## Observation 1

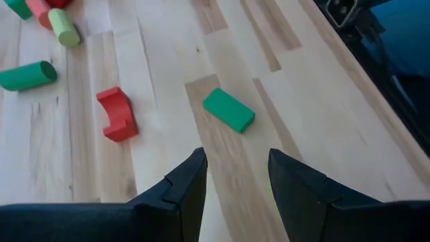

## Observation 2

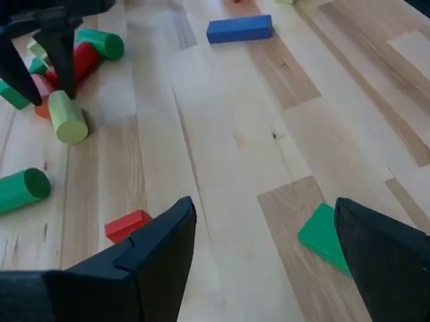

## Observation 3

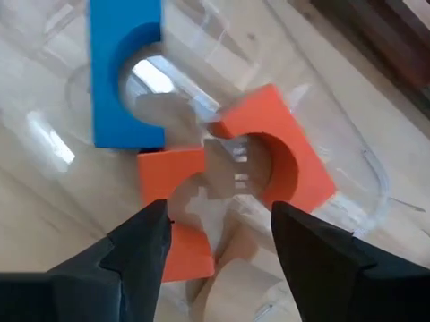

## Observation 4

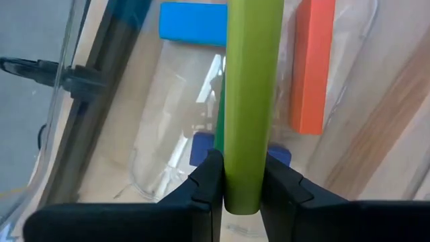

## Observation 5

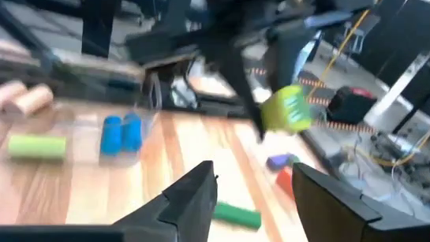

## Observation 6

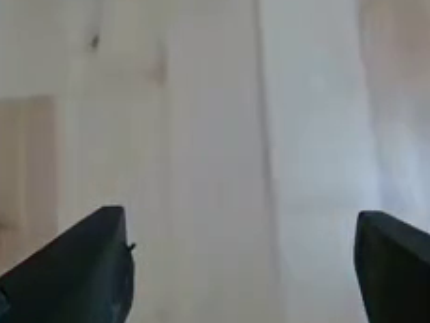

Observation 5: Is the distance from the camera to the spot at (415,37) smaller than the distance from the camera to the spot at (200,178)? no
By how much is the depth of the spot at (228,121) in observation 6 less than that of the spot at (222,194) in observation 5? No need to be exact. 14cm
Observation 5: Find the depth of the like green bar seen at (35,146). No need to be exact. ~34cm
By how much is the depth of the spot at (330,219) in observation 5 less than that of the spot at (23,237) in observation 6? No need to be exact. 19cm
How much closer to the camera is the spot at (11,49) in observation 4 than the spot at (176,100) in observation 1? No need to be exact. 10cm
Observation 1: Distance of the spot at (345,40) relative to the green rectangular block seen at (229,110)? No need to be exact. ~20cm
